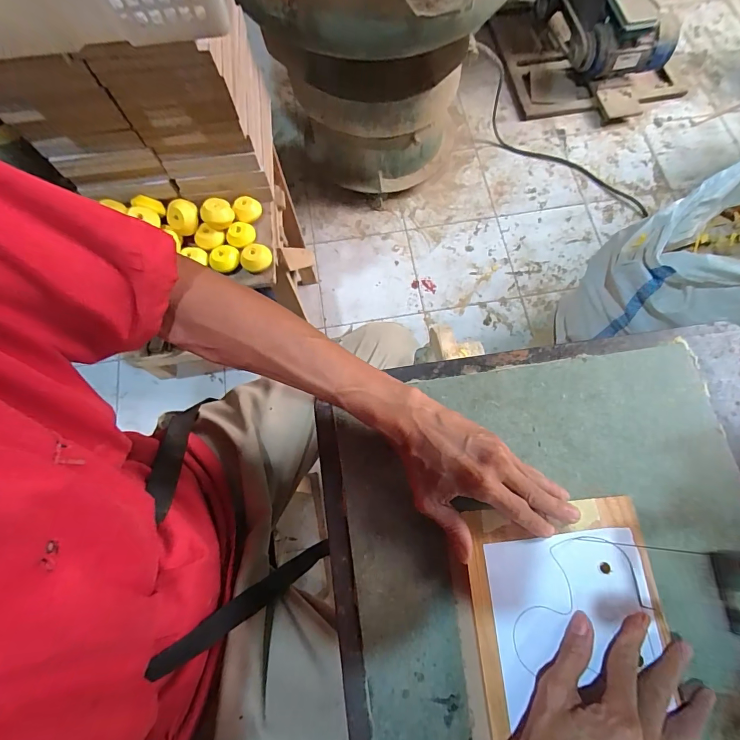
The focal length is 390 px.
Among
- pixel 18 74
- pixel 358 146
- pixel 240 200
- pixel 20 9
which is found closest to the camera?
pixel 20 9

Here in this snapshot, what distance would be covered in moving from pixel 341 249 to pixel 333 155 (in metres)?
0.276

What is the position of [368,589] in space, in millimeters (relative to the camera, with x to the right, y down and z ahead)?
(0, 188, 324)

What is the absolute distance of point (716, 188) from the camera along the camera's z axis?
0.665 m

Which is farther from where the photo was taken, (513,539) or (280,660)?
(280,660)

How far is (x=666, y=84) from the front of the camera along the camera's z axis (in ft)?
4.669

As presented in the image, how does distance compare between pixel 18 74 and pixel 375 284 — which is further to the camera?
pixel 375 284

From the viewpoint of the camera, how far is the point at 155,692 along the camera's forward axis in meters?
0.312

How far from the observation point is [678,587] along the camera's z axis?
12.52 inches

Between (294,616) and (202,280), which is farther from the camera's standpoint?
(294,616)

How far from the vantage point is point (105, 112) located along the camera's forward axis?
0.554 meters

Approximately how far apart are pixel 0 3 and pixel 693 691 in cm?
86.5

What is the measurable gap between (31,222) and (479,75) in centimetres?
174.1

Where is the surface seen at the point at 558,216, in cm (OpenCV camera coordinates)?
(62.3, -50.1, 128.7)

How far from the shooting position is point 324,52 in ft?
2.848

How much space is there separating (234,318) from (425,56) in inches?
33.90

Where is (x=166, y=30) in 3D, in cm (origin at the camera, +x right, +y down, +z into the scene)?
(-21.1, -35.5, 44.9)

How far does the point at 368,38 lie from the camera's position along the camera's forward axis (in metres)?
0.819

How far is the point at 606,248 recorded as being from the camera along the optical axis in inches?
34.95

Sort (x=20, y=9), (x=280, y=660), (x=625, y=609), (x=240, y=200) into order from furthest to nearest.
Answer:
(x=240, y=200) > (x=20, y=9) > (x=280, y=660) > (x=625, y=609)

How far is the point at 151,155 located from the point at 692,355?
2.493 feet

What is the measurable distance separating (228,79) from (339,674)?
2.329ft

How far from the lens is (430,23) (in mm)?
792
